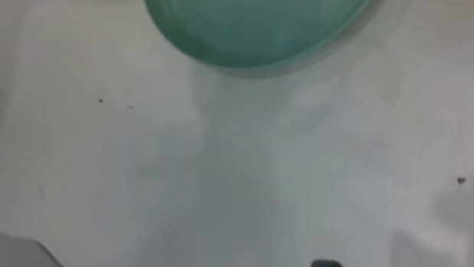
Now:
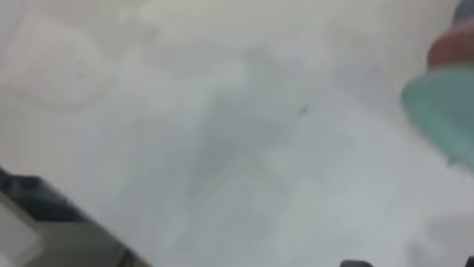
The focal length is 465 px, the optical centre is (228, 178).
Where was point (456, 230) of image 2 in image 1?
out of view
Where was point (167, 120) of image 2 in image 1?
[222, 170]
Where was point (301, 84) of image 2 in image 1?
[456, 130]
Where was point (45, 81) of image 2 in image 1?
[48, 99]
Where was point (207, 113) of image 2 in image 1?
[287, 165]
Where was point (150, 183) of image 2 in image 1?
out of view
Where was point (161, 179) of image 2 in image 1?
[210, 263]
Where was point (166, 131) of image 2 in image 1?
[220, 188]
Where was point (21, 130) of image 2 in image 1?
[14, 167]
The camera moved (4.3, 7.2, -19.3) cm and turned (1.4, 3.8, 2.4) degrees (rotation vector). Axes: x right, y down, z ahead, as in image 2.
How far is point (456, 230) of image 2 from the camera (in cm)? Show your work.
In image 1: out of view, so can't triangulate
Depth: about 42.7 cm
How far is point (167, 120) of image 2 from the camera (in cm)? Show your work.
In image 1: (222, 170)
Lens distortion: small
Corrected for the turn = (222, 170) rotated by (-1.4, -3.8, -2.4) degrees = (191, 182)
Disparity in y = 182 - 120 = 62 px
Pixels from centre = 182 - 178 = 4 px
Depth = (focal length * move down - pixels from centre * move ahead) / disparity = (465 * 7.2 - 4 * (-19.3)) / 62 = (3348 - (-77.2)) / 62 = 3425.2 / 62 = 55.2 cm
